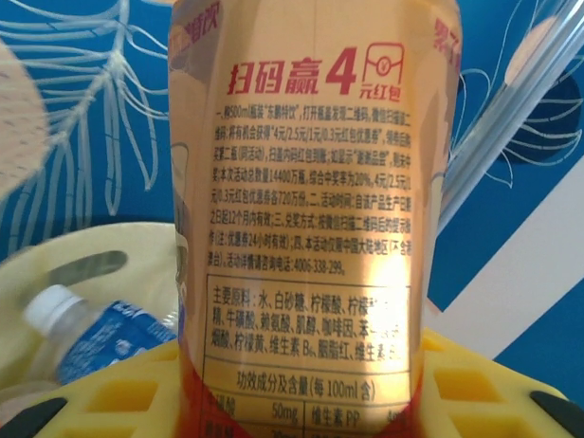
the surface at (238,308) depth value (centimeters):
6
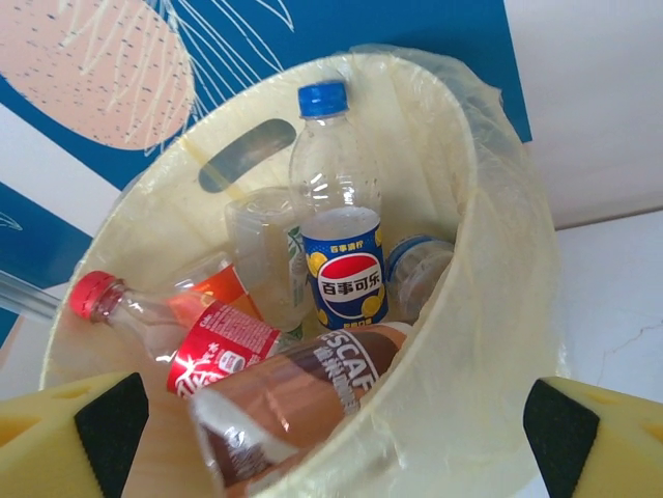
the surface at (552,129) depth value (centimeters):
34
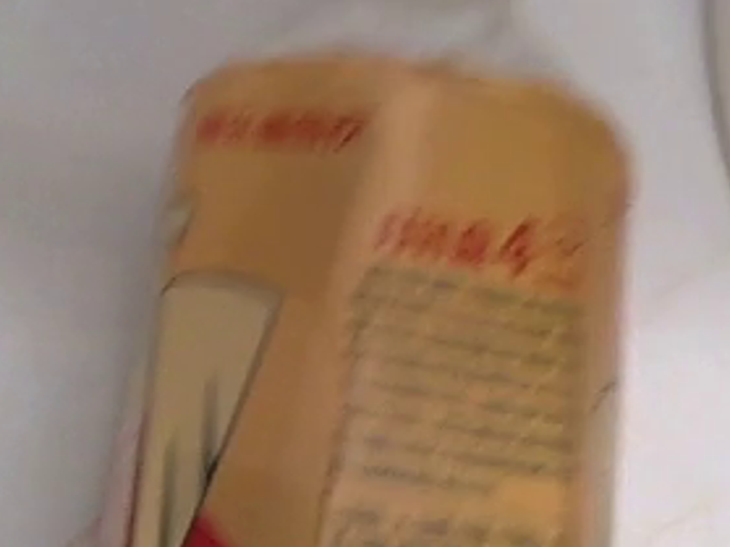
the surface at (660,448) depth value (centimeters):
19
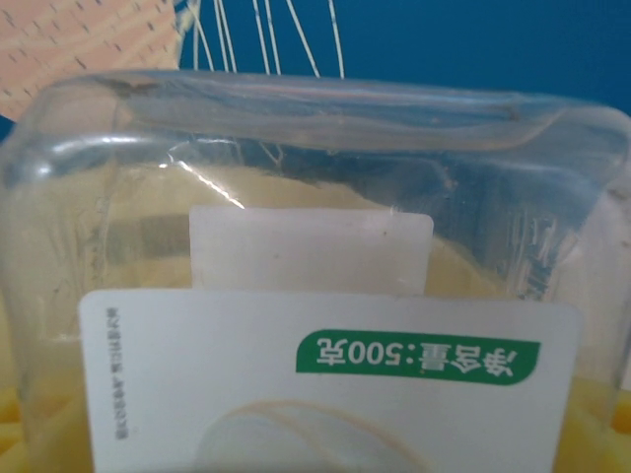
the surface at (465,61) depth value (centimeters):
17
